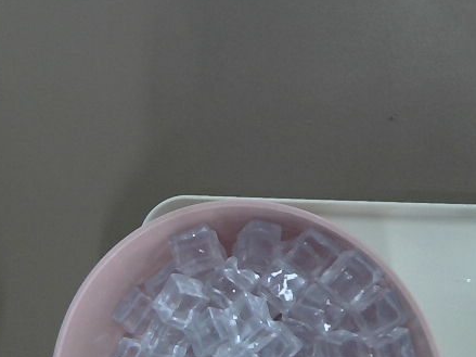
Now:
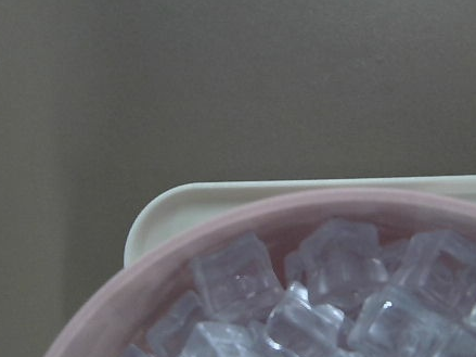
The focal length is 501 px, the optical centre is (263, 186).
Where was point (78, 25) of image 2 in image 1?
[122, 92]
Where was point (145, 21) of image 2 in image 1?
[164, 91]
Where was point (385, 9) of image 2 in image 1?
[316, 92]
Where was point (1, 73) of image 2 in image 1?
[72, 119]
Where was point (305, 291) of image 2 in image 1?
[236, 261]
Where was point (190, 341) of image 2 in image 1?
[166, 284]
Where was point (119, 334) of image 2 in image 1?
[129, 278]
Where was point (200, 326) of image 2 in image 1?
[172, 275]
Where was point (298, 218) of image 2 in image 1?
[234, 218]
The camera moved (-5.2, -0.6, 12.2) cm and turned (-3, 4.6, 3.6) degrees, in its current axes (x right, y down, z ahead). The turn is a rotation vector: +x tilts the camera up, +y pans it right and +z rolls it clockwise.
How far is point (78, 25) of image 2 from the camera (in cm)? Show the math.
Match in image 1: (122, 92)
Lens distortion: small
With the camera's turn undone = (122, 92) rotated by (3, -4.6, -3.6) degrees = (69, 72)
Shift in y = 72 - 25 = 47 px
Pixels from centre = 72 - 186 = -114 px
Depth = (focal length · move down - pixels from centre · move ahead) / shift = (501 · (-0.6) - (-114) · 12.2) / 47 = (-300.6 - (-1390.8)) / 47 = 1090.2 / 47 = 23.2 cm
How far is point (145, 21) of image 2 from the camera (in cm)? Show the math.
Match in image 1: (164, 91)
Lens distortion: small
With the camera's turn undone = (164, 91) rotated by (3, -4.6, -3.6) degrees = (113, 69)
Shift in y = 69 - 21 = 48 px
Pixels from centre = 69 - 186 = -117 px
Depth = (focal length · move down - pixels from centre · move ahead) / shift = (501 · (-0.6) - (-117) · 12.2) / 48 = (-300.6 - (-1427.4)) / 48 = 1126.8 / 48 = 23.5 cm
